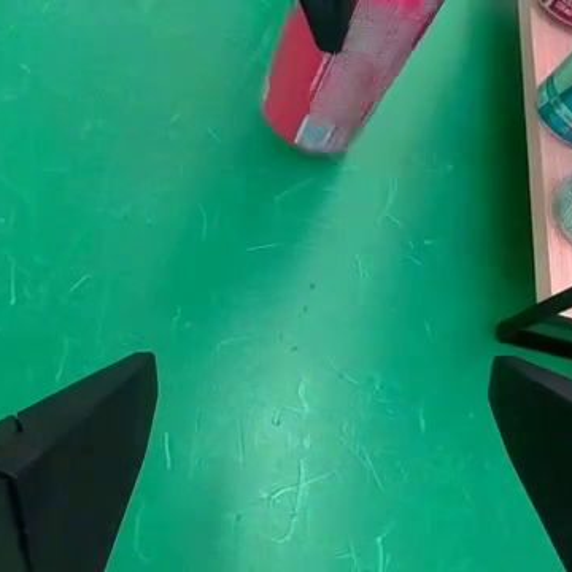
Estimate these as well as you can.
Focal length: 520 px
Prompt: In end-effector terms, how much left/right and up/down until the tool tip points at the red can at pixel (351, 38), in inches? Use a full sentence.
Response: In the wrist camera view, aligning the jaws with the red can at pixel (351, 38) takes a move of 1.0 inches right and 3.2 inches up.

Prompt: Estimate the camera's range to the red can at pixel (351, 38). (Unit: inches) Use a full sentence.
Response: From the viewpoint of this photo, the red can at pixel (351, 38) is 9.4 inches away.

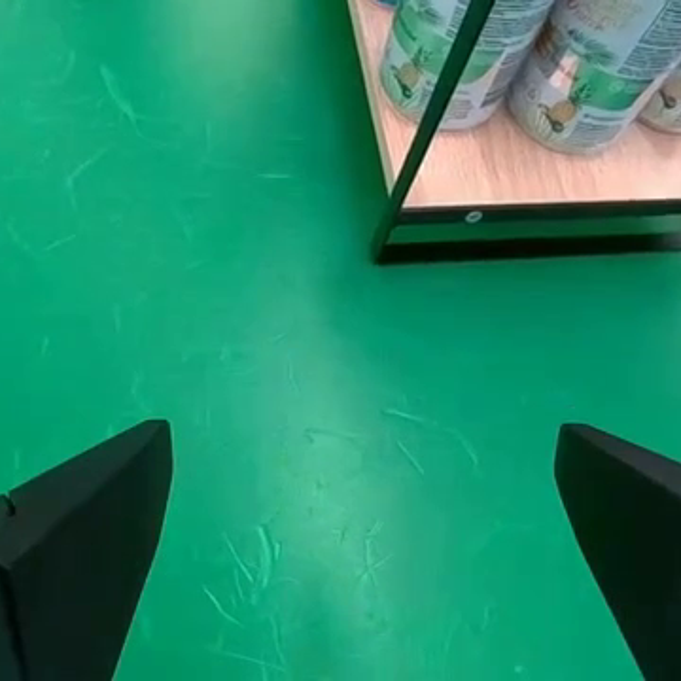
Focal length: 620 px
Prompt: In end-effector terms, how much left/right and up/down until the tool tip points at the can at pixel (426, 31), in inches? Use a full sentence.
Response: In the wrist camera view, aligning the jaws with the can at pixel (426, 31) takes a move of 1.4 inches right and 3.4 inches up.

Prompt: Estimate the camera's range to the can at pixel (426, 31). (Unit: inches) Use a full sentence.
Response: From the viewpoint of this photo, the can at pixel (426, 31) is 9.3 inches away.

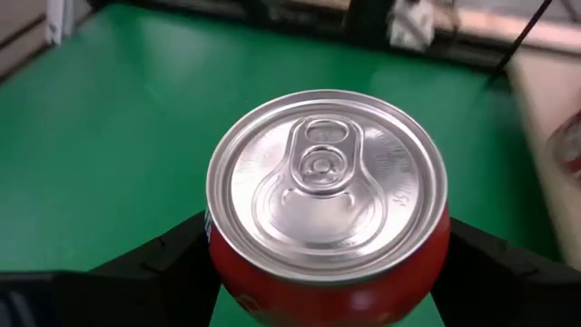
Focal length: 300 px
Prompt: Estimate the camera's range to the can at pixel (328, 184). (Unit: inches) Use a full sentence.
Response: From the viewpoint of this photo, the can at pixel (328, 184) is 2.9 inches away.

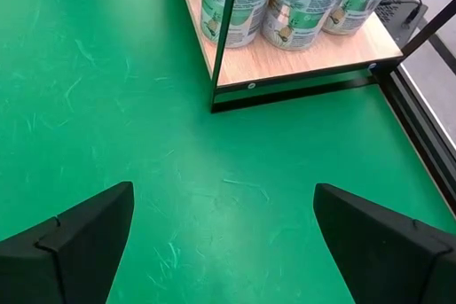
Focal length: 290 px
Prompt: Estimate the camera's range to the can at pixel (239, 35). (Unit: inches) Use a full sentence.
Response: From the viewpoint of this photo, the can at pixel (239, 35) is 10.3 inches away.

